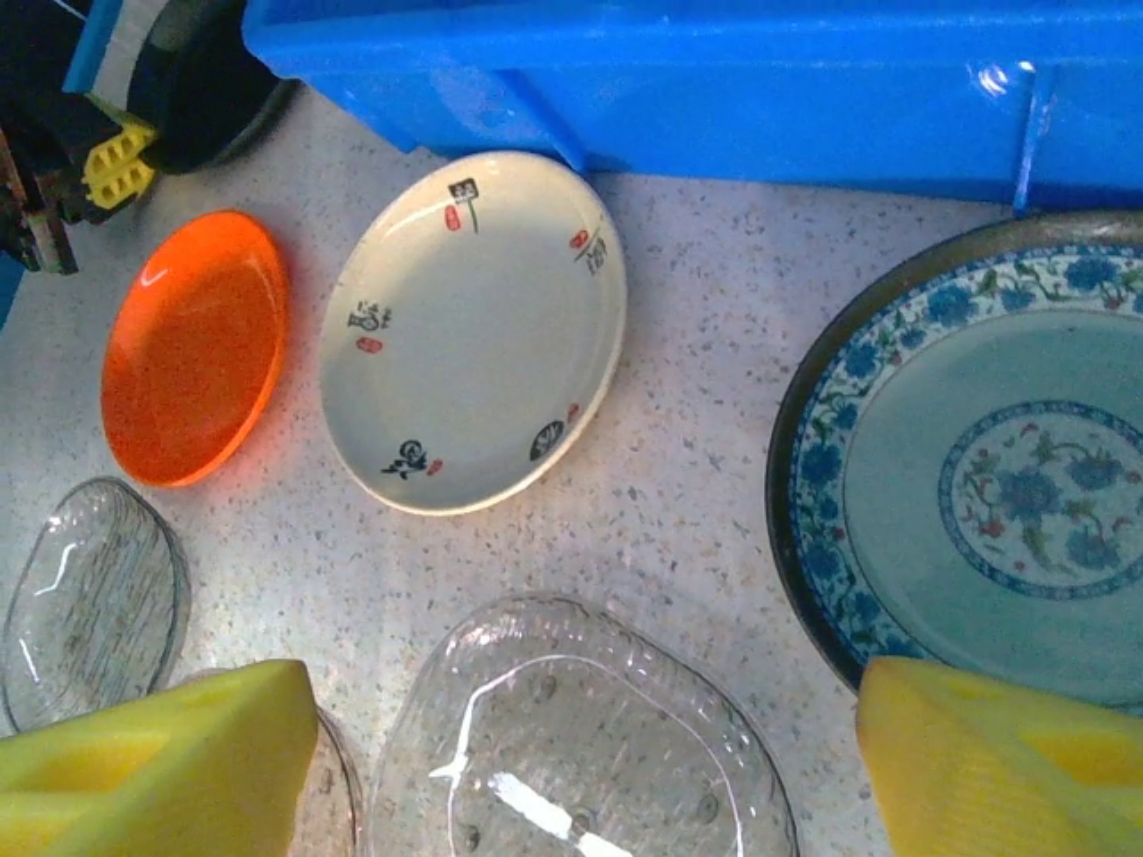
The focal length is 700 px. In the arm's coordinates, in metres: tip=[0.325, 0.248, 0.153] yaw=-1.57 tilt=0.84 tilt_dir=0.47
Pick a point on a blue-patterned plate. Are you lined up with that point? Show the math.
Blue-patterned plate: at (1001, 482)
Going straight down, the gripper lands at: (792, 656)
Error right in the picture: about 0.062 m
Error up in the picture: about 0.046 m
Picture right, in the arm's axes = (cos(yaw), sin(yaw)) = (cos(-1.57), sin(-1.57)) = (0.001, -1.000)
Picture up, in the arm's axes = (-sin(yaw), cos(yaw)) = (1.000, 0.001)
Move = error right * picture right + error up * picture up = 0.062 * (0.001, -1.000) + 0.046 * (1.000, 0.001) = (0.046, -0.062) m
Target = tip + move = (0.325, 0.248) + (0.046, -0.062) = (0.371, 0.186) m
Distance to move = sqrt(0.046^2 + (-0.062)^2) = 0.077 m
Lined up (within 0.02 m)? 0.077 >= 0.02, so no
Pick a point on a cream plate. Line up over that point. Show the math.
Cream plate: at (474, 329)
Going straight down, the gripper lands at: (792, 656)
Error right in the picture: about -0.119 m
Error up in the picture: about 0.130 m
Picture right, in the arm's axes = (cos(yaw), sin(yaw)) = (cos(-1.57), sin(-1.57)) = (0.001, -1.000)
Picture up, in the arm's axes = (-sin(yaw), cos(yaw)) = (1.000, 0.001)
Move = error right * picture right + error up * picture up = -0.119 * (0.001, -1.000) + 0.130 * (1.000, 0.001) = (0.130, 0.119) m
Target = tip + move = (0.325, 0.248) + (0.130, 0.119) = (0.455, 0.367) m
Distance to move = sqrt(0.130^2 + 0.119^2) = 0.176 m
Lined up before moving (within 0.02 m)? 0.176 >= 0.02, so no
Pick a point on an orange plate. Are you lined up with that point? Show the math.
Orange plate: at (193, 345)
Going straight down, the gripper lands at: (792, 656)
Error right in the picture: about -0.305 m
Error up in the picture: about 0.158 m
Picture right, in the arm's axes = (cos(yaw), sin(yaw)) = (cos(-1.57), sin(-1.57)) = (0.001, -1.000)
Picture up, in the arm's axes = (-sin(yaw), cos(yaw)) = (1.000, 0.001)
Move = error right * picture right + error up * picture up = -0.305 * (0.001, -1.000) + 0.158 * (1.000, 0.001) = (0.158, 0.305) m
Target = tip + move = (0.325, 0.248) + (0.158, 0.305) = (0.483, 0.553) m
Distance to move = sqrt(0.158^2 + 0.305^2) = 0.343 m
Lined up (within 0.02 m)? 0.343 >= 0.02, so no
